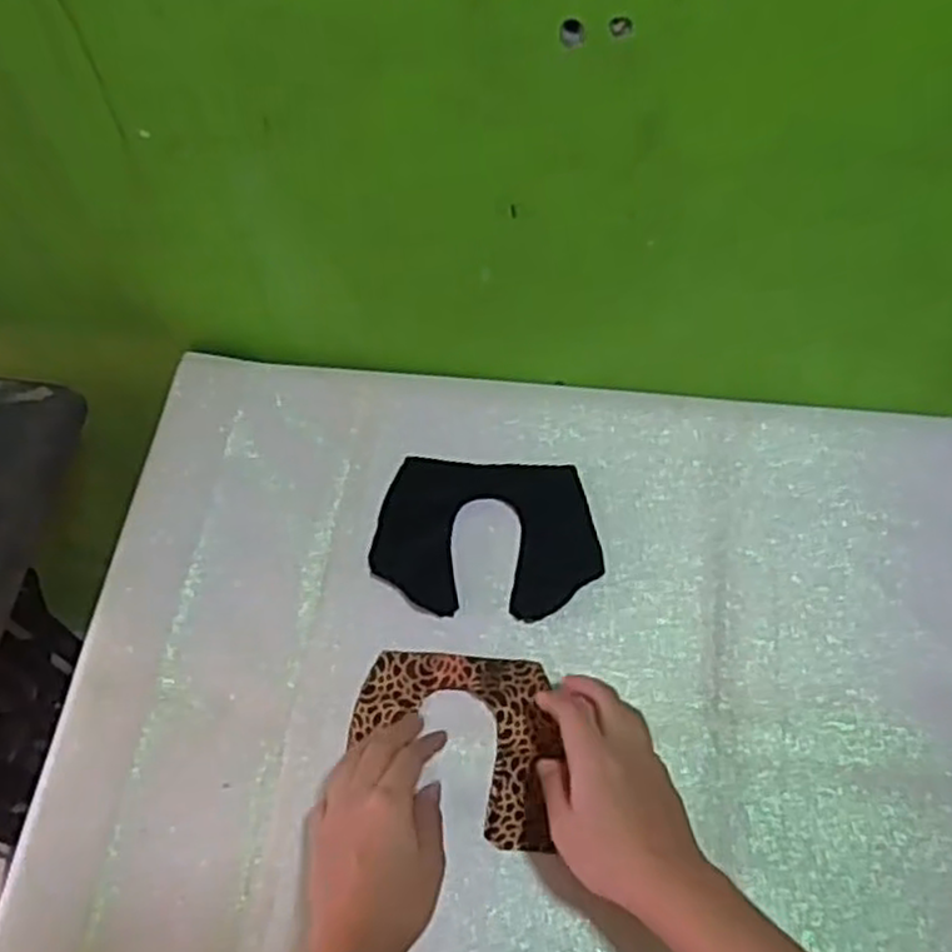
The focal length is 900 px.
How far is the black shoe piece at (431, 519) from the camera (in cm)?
64.5
